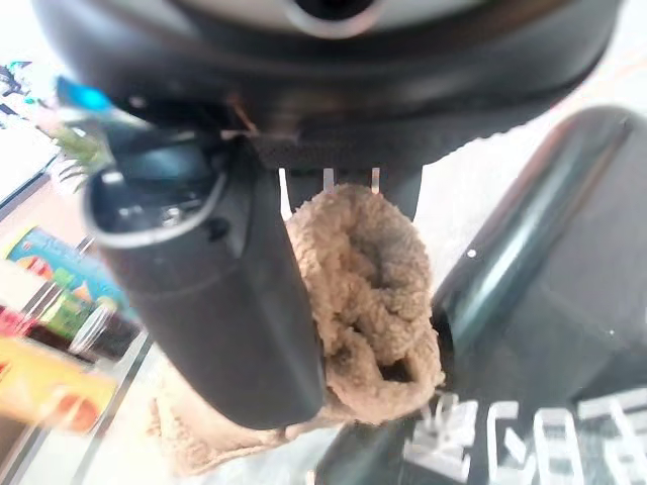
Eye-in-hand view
**Now determine: the spot at column 468, row 346 or the spot at column 284, row 398, which is farther from the camera?**
The spot at column 468, row 346.

**Tell me how far into the scene the spot at column 564, row 425 sits, measured from the camera. In meters, please.**
0.095 m.

**How far is the spot at column 532, row 342 from me, looking through this camera (meters)?**
0.117 m.

**What depth would a depth sensor at the camera report for the spot at column 284, row 429 (meters)?**
0.115 m.

**depth of the spot at column 496, row 451
In meters, please.**
0.102 m.

**Tell me how far into the scene the spot at column 537, row 400 sits, measured from the camera. In meters, please.**
0.104 m.

